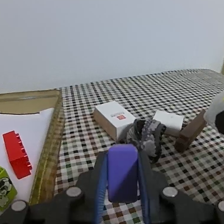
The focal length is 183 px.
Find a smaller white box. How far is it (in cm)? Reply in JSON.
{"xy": [167, 121], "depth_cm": 25.6}
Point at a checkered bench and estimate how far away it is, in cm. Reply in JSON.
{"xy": [202, 176], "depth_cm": 18.9}
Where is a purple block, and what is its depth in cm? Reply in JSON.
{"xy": [122, 171], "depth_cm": 10.8}
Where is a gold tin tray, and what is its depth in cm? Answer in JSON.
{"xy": [46, 143], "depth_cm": 16.8}
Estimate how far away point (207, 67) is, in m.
0.61
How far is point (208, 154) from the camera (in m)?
0.22
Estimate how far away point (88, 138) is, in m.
0.25
